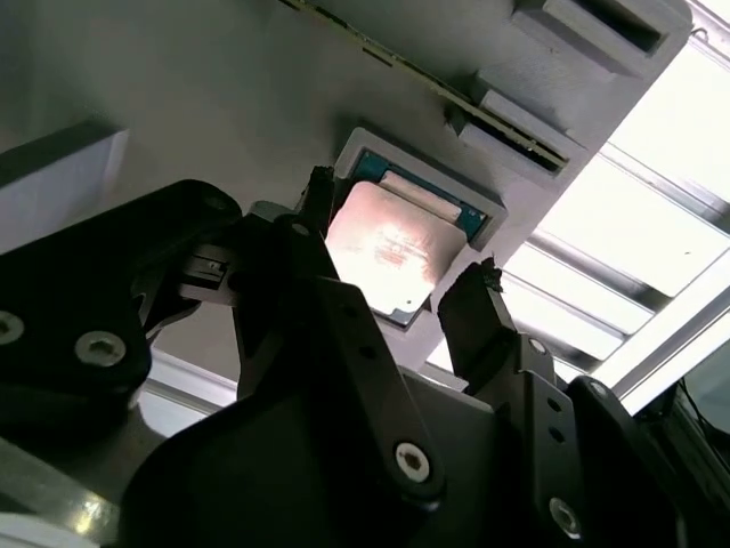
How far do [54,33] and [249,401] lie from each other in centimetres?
14.0

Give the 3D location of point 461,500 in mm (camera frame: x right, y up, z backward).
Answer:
(15, -34, -67)

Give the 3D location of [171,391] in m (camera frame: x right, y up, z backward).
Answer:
(-0.097, -0.061, -0.229)

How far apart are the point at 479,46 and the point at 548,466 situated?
0.117 metres

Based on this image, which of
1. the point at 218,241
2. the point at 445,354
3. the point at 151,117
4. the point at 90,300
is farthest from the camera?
the point at 445,354

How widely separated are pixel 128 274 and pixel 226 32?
9.3cm

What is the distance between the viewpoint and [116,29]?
13.8 cm

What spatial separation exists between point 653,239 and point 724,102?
0.165 ft

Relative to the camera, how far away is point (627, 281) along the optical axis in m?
0.183

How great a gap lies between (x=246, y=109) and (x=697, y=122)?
14.9cm

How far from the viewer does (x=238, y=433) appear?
0.207ft

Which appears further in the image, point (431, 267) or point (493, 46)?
point (431, 267)

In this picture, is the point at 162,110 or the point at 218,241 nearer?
the point at 218,241

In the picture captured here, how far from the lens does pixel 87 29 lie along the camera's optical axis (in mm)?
138

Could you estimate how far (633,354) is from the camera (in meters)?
0.201

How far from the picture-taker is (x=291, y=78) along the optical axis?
0.143m

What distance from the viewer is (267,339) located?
0.325 feet

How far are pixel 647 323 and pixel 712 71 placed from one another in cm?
10.0

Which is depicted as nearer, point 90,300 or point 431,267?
point 90,300

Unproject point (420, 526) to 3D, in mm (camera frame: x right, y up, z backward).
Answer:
(7, -33, -59)

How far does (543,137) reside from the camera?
0.408ft

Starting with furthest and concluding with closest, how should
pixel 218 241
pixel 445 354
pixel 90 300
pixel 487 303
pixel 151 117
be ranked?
pixel 445 354 > pixel 151 117 > pixel 487 303 > pixel 218 241 > pixel 90 300

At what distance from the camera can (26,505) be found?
5.0cm
